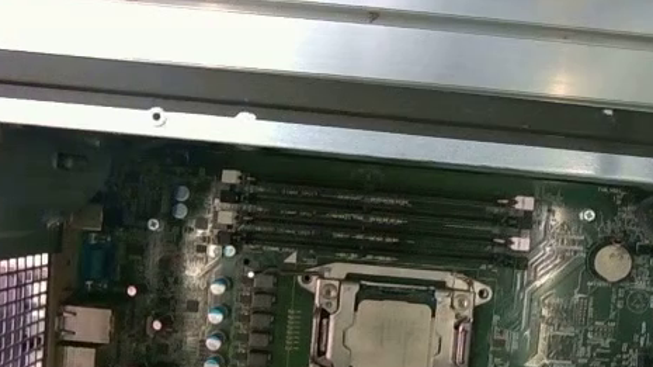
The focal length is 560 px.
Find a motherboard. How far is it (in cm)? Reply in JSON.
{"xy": [282, 291], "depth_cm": 29.7}
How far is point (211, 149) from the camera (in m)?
0.294
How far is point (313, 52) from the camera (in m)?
0.315
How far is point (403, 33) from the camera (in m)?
0.318
